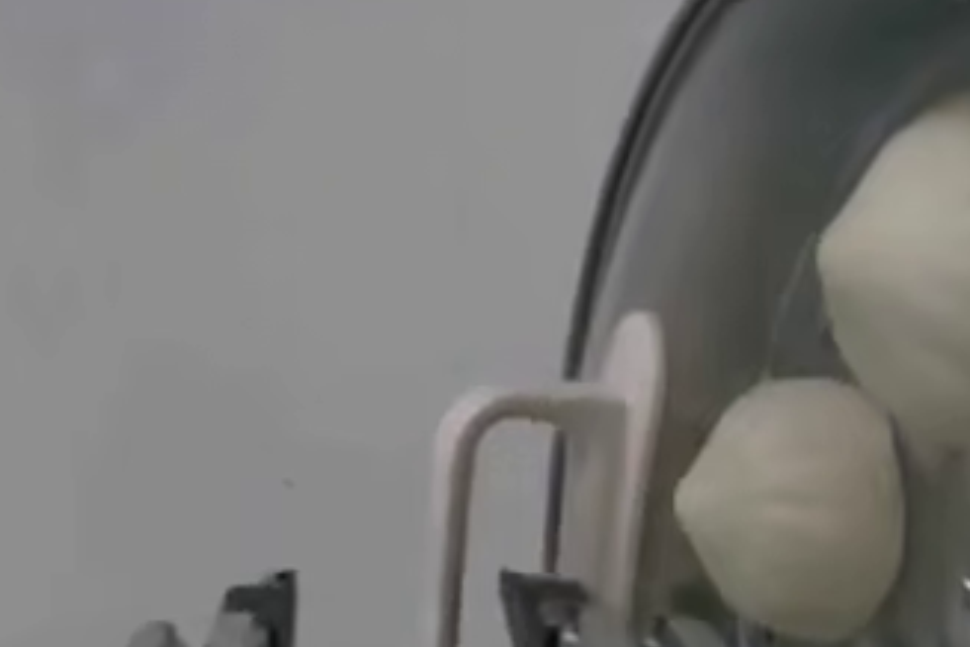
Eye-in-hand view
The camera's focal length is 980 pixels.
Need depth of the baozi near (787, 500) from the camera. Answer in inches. 10.2
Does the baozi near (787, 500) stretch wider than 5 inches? Nope
